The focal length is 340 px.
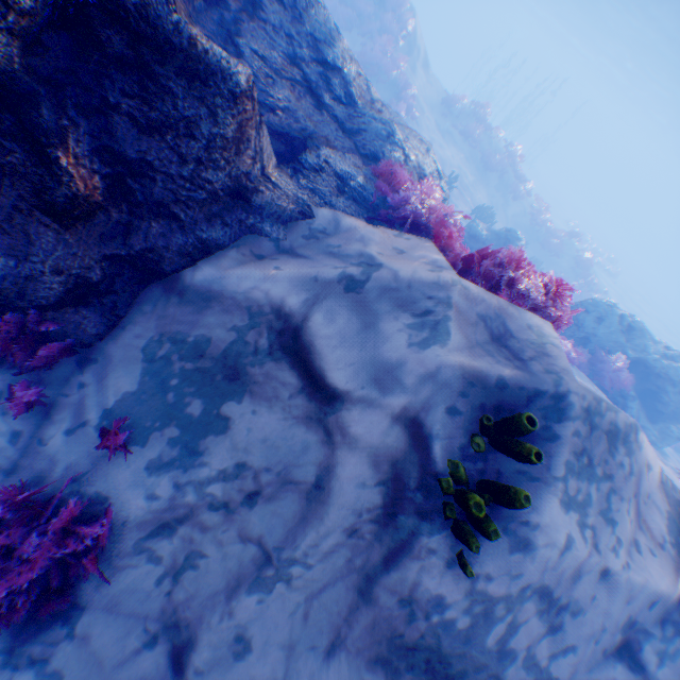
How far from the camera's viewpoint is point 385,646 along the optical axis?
2.77 m

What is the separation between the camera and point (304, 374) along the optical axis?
10.4ft

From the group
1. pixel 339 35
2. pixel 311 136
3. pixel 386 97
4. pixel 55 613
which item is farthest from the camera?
pixel 386 97

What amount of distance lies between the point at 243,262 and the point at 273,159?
1361 millimetres

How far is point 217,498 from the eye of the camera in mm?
3002

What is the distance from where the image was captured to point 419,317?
3236 millimetres

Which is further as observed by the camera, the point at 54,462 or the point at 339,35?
the point at 339,35

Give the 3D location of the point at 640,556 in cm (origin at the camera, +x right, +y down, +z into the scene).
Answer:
(272, 196, 308)

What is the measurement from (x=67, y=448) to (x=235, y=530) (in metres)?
1.81

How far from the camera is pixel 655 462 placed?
144 inches

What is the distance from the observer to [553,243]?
21.2 metres

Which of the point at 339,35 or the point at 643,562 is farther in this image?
the point at 339,35

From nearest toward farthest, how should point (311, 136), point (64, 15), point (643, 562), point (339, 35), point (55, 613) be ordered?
point (64, 15), point (55, 613), point (643, 562), point (311, 136), point (339, 35)

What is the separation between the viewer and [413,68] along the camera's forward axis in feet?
64.2

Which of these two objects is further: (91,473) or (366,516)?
(91,473)

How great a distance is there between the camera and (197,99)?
304cm

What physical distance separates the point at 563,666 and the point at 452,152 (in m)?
21.5

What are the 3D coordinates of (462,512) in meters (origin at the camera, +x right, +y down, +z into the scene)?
(1.01, 1.43, 2.81)

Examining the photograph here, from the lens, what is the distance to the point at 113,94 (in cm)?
280

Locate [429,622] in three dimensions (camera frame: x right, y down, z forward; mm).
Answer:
(725, 2277, 2744)

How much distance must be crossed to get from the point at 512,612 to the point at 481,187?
73.0 ft

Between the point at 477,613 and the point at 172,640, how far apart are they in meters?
2.49

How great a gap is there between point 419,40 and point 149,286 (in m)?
24.0
